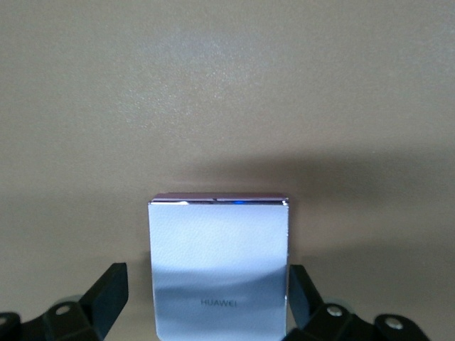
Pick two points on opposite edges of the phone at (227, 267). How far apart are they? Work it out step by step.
Real size ≈ 7.2 cm
Edges: (151, 267), (288, 267)
Size in the image = 288 − 151 = 137 px
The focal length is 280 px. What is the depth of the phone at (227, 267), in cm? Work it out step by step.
Depth = focal length × real size / size in the image = 280 × 7.2 / 137 = 14.7 cm
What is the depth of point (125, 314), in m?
0.18
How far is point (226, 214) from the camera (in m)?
0.14
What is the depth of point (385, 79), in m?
0.14
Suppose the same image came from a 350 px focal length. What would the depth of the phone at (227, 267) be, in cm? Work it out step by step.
Depth = focal length × real size / size in the image = 350 × 7.2 / 137 = 18.4 cm
